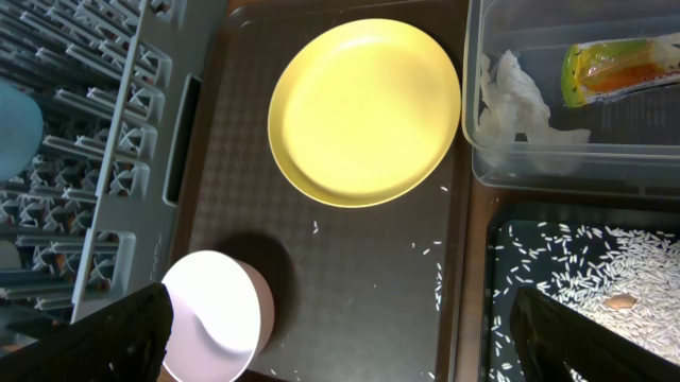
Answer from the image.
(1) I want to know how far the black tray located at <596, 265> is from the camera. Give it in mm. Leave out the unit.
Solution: 253
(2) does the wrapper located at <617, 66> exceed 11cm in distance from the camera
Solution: Yes
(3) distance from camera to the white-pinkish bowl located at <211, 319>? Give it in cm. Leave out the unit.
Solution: 35.2
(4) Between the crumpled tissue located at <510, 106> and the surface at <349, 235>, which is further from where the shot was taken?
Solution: surface at <349, 235>
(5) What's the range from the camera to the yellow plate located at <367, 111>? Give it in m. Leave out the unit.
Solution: 0.337
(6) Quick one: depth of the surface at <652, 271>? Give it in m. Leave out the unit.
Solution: 0.241
